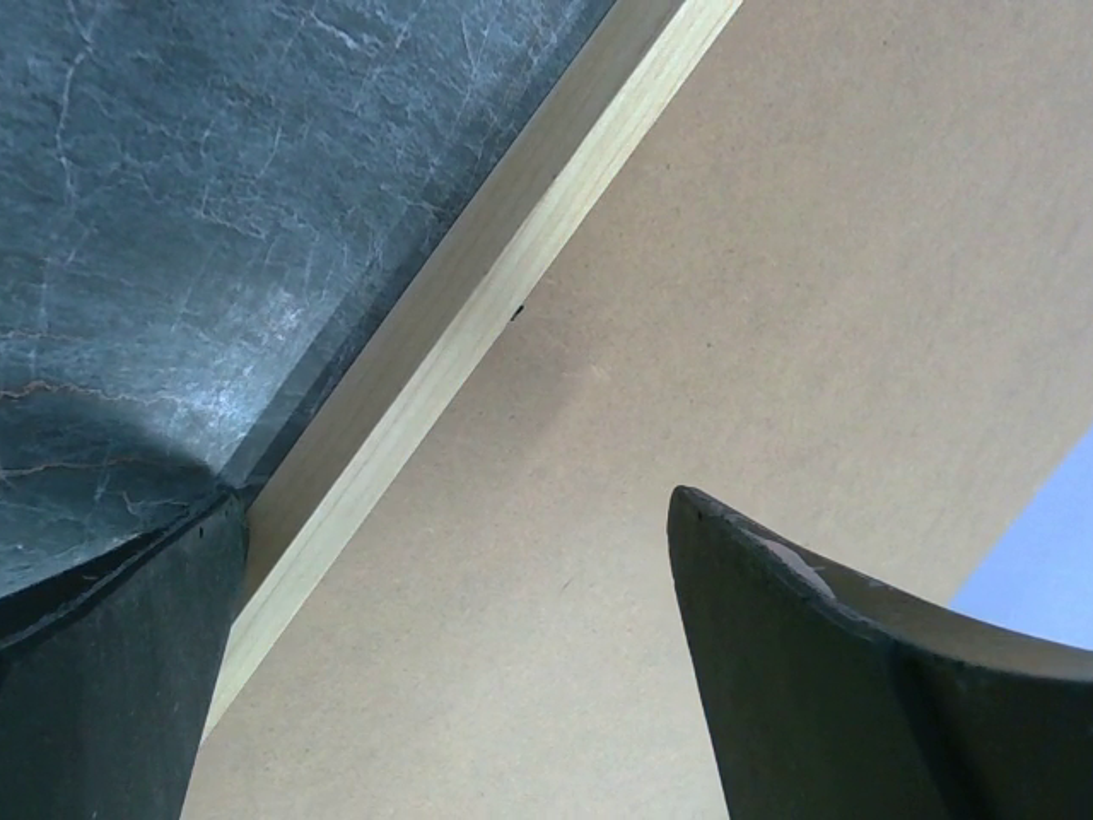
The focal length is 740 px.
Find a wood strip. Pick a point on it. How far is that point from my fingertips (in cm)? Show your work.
Where the fingertips would meet: at (451, 504), depth ~ 14.9 cm
Wood strip: at (653, 38), depth ~ 14.3 cm
Ahead = object depth - fingertip depth = 14.3 - 14.9 = -0.6 cm
Right of the fingertips ~ 4.0 cm
Down from the fingertips ~ -9.2 cm
Distance = sqrt(ahead**2 + right**2 + down**2) = sqrt((-0.6)**2 + 4.0**2 + (-9.2)**2) = 10.0 cm
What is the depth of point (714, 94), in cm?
16.7
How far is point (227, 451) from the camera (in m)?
0.14
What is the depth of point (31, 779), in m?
0.08
